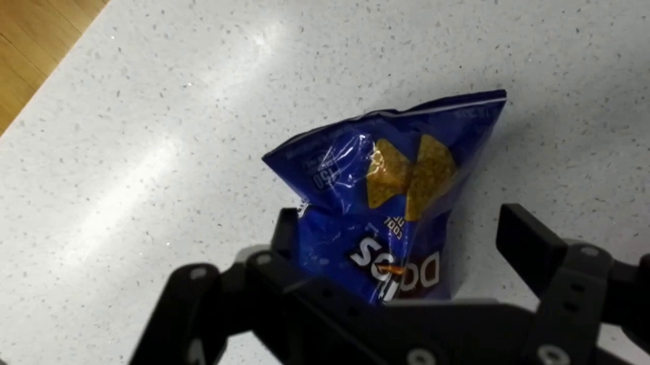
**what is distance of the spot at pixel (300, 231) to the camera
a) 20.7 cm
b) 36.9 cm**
a

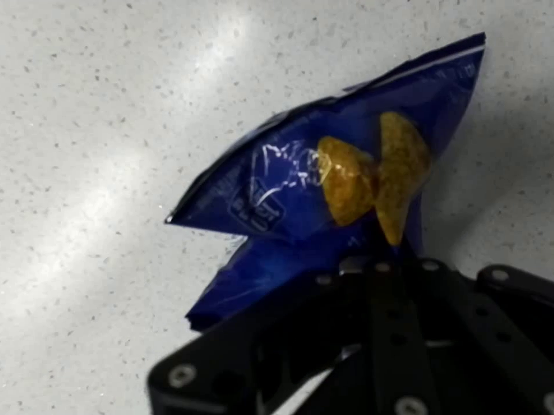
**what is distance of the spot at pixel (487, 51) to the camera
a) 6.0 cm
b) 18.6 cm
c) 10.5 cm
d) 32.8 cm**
b

